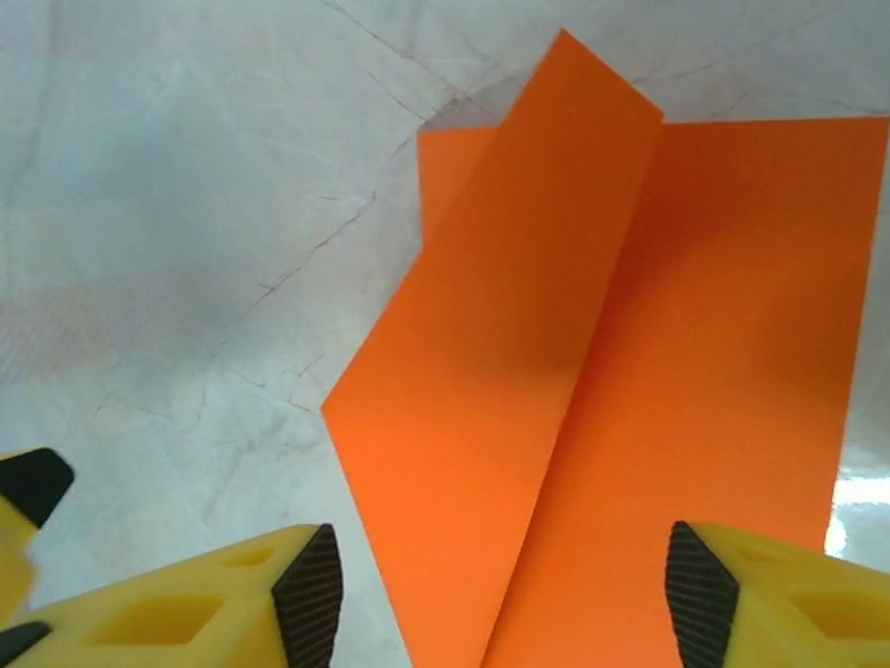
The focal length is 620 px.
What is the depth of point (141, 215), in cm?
23.9
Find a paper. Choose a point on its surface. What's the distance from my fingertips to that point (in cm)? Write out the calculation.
Where the fingertips would meet: at (502, 554), depth ≈ 9.3 cm
Paper: at (704, 415), depth ≈ 12.2 cm
Ahead = object depth − fingertip depth = 12.2 − 9.3 = 2.9 cm
Right of the fingertips ≈ 4.1 cm
Down from the fingertips ≈ -1.7 cm
Distance = √(ahead² + right² + down²) = √(2.9² + 4.1² + (-1.7)²) = 5.3 cm
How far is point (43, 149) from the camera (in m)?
0.28
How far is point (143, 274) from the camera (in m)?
0.25
